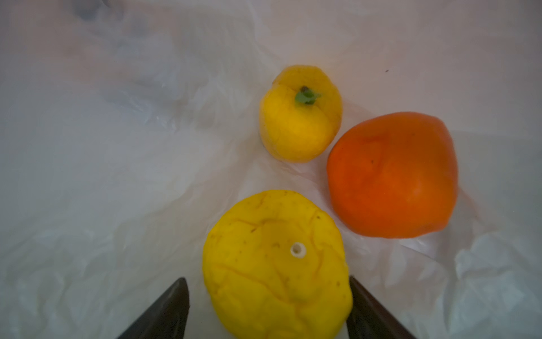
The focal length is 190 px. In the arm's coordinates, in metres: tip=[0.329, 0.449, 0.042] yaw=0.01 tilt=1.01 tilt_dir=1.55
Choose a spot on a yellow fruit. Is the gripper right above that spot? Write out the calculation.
Yellow fruit: at (275, 264)
Going straight down, the gripper lands at: (267, 285)
Offset right in the picture ≈ 0.001 m
Offset up in the picture ≈ 0.005 m
Picture right, in the arm's axes = (cos(yaw), sin(yaw)) = (cos(0.01), sin(0.01)) = (1.000, 0.010)
Picture up, in the arm's axes = (-sin(yaw), cos(yaw)) = (-0.010, 1.000)
Move = offset right × picture right + offset up × picture up = 0.001 × (1.000, 0.010) + 0.005 × (-0.010, 1.000) = (0.001, 0.005) m
Target = tip + move = (0.329, 0.449) + (0.001, 0.005) = (0.330, 0.454) m
Distance to move = √(0.001² + 0.005²) = 0.005 m
Lined up (within 0.02 m)? 0.005 < 0.02, so yes
